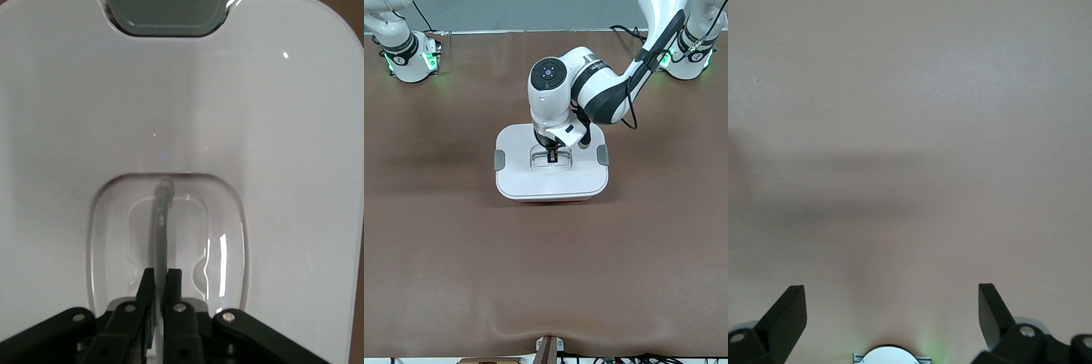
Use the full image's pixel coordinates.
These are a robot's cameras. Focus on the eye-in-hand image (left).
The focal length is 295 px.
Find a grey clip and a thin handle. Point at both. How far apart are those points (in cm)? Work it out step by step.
Grey clip: pixel (167, 17), depth ≈ 15.2 cm
Thin handle: pixel (161, 227), depth ≈ 16.6 cm
Difference in the image plane ≈ 11.1 cm
Depth difference = 16.6 - 15.2 = 1.4 cm
Total distance = sqrt(difference in the image plane^2 + depth difference^2) = sqrt(11.1^2 + 1.4^2) = 11.2 cm
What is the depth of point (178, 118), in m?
0.16
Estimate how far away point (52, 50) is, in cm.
15.8
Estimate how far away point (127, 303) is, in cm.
12.1
